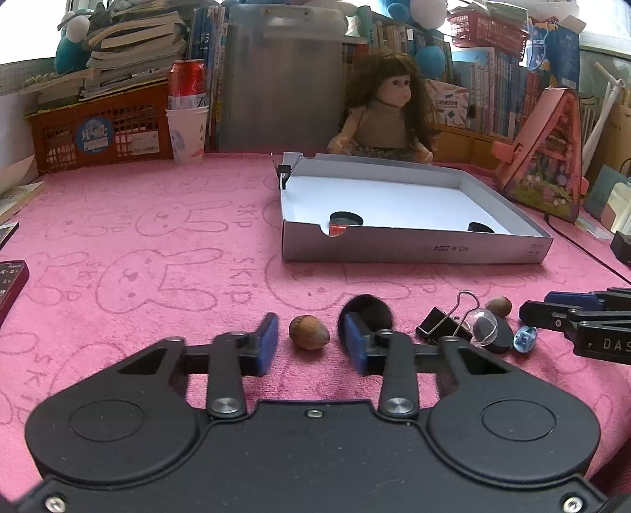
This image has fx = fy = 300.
**left or right: which way does the hazelnut go to reach the grey tray at <414, 249>?
A. left
B. right**
B

**which way does the hazelnut move in the image to get to the grey tray at <414, 249>, up or down?
A. up
B. down**
A

**Imagine the robot picked up the hazelnut and placed it at the grey tray at <414, 249>. Would it have moved the object closer to the camera or farther from the camera?
A. closer
B. farther**
B

**Would the hazelnut be narrow enough for fingers opened to 0.4 inches?
A. Yes
B. No**
B

